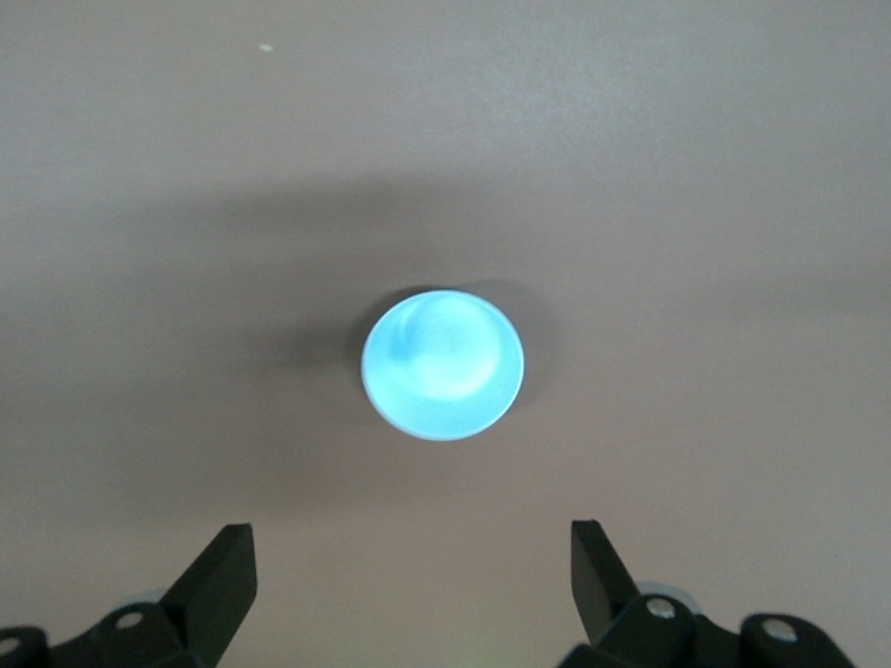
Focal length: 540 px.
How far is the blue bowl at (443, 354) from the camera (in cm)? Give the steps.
Actual size ≈ 12.6 cm
Edges: (362, 366), (524, 366)
Apparent size = 524 − 362 = 162 px
Distance from the camera = focal length × actual size ÷ apparent size = 540 × 12.6 ÷ 162 = 42.0 cm
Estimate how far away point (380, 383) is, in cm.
42.8
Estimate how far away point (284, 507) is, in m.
0.495
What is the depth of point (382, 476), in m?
0.485
